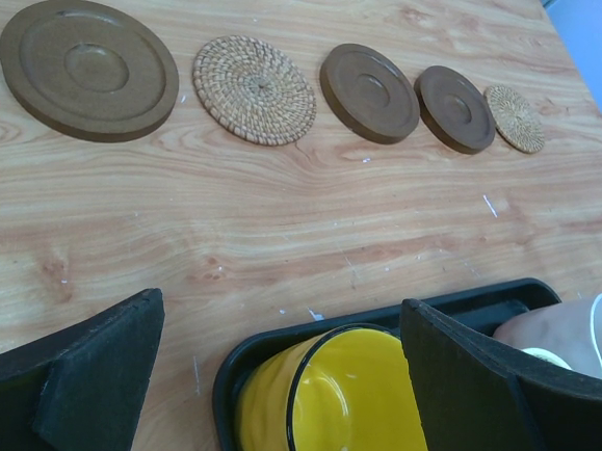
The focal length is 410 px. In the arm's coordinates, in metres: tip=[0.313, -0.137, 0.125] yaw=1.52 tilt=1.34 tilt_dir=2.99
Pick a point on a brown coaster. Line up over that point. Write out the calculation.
Brown coaster: pixel (84, 67)
Spot straight below the gripper: (204, 357)
Error right in the image ≈ -0.106 m
Error up in the image ≈ 0.179 m
Image right, in the arm's axes = (cos(yaw), sin(yaw)) = (cos(1.52), sin(1.52)) = (0.051, 0.999)
Image up, in the arm's axes = (-sin(yaw), cos(yaw)) = (-0.999, 0.051)
Move = error right × image right + error up × image up = -0.106 × (0.051, 0.999) + 0.179 × (-0.999, 0.051) = (-0.184, -0.097) m
Target = tip + move = (0.313, -0.137) + (-0.184, -0.097) = (0.129, -0.234) m
Distance to move = √((-0.184)² + (-0.097)²) = 0.208 m
Already lined up (within 0.02 m)? 0.208 ≥ 0.02, so no
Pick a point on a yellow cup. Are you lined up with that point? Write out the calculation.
Yellow cup: pixel (330, 423)
Spot straight below the gripper: (204, 357)
Error right in the image ≈ 0.082 m
Error up in the image ≈ -0.033 m
Image right, in the arm's axes = (cos(yaw), sin(yaw)) = (cos(1.52), sin(1.52)) = (0.051, 0.999)
Image up, in the arm's axes = (-sin(yaw), cos(yaw)) = (-0.999, 0.051)
Move = error right × image right + error up × image up = 0.082 × (0.051, 0.999) + (-0.033) × (-0.999, 0.051) = (0.037, 0.080) m
Target = tip + move = (0.313, -0.137) + (0.037, 0.080) = (0.350, -0.057) m
Distance to move = √(0.037² + 0.080²) = 0.088 m
Lined up (within 0.02 m)? 0.088 ≥ 0.02, so no
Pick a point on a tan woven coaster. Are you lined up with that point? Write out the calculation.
Tan woven coaster: pixel (251, 87)
Spot straight below the gripper: (204, 357)
Error right in the image ≈ 0.012 m
Error up in the image ≈ 0.216 m
Image right, in the arm's axes = (cos(yaw), sin(yaw)) = (cos(1.52), sin(1.52)) = (0.051, 0.999)
Image up, in the arm's axes = (-sin(yaw), cos(yaw)) = (-0.999, 0.051)
Move = error right × image right + error up × image up = 0.012 × (0.051, 0.999) + 0.216 × (-0.999, 0.051) = (-0.215, 0.023) m
Target = tip + move = (0.313, -0.137) + (-0.215, 0.023) = (0.098, -0.114) m
Distance to move = √((-0.215)² + 0.023²) = 0.216 m
Lined up (within 0.02 m)? 0.216 ≥ 0.02, so no
